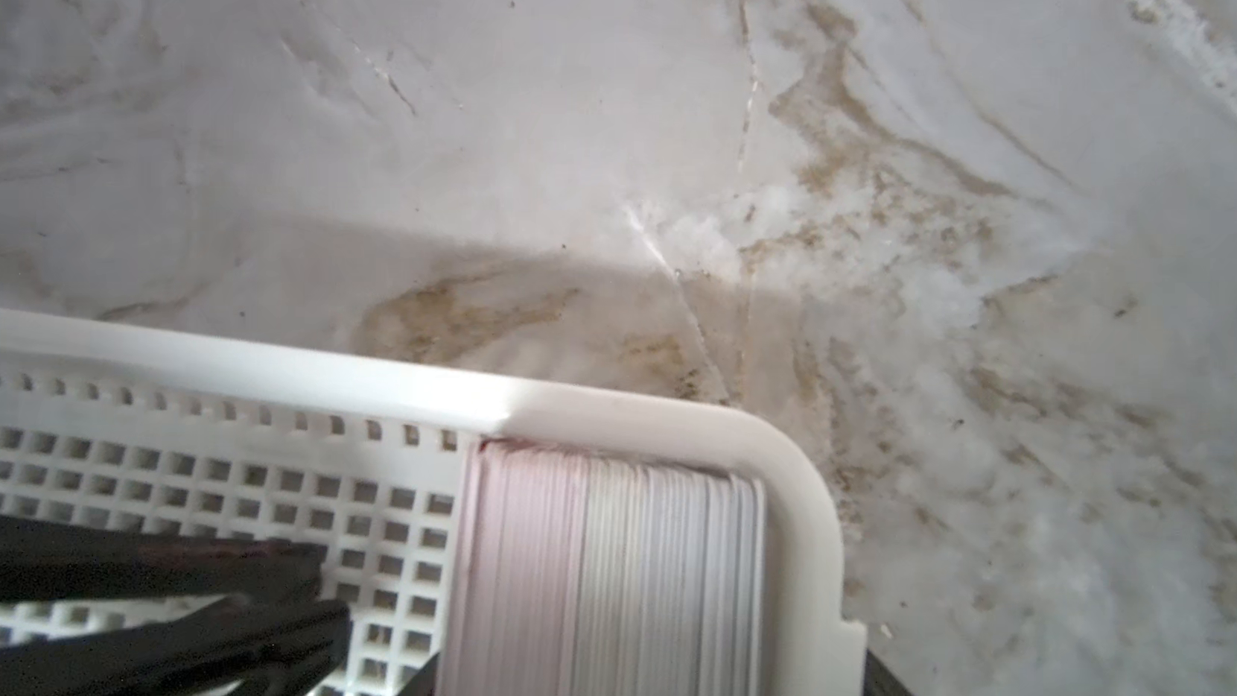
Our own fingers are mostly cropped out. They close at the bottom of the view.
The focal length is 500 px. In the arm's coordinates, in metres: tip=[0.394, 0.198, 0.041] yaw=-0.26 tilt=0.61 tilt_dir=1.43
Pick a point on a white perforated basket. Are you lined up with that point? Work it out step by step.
White perforated basket: at (108, 427)
Going straight down, the gripper lands at: (654, 637)
Error right in the image ≈ -0.129 m
Error up in the image ≈ 0.046 m
Image right, in the arm's axes = (cos(yaw), sin(yaw)) = (cos(-0.26), sin(-0.26)) = (0.966, -0.257)
Image up, in the arm's axes = (-sin(yaw), cos(yaw)) = (0.257, 0.966)
Move = error right × image right + error up × image up = -0.129 × (0.966, -0.257) + 0.046 × (0.257, 0.966) = (-0.113, 0.078) m
Target = tip + move = (0.394, 0.198) + (-0.113, 0.078) = (0.281, 0.276) m
Length of the move = √((-0.113)² + 0.078²) = 0.137 m
Lined up (within 0.02 m)? 0.137 ≥ 0.02, so no
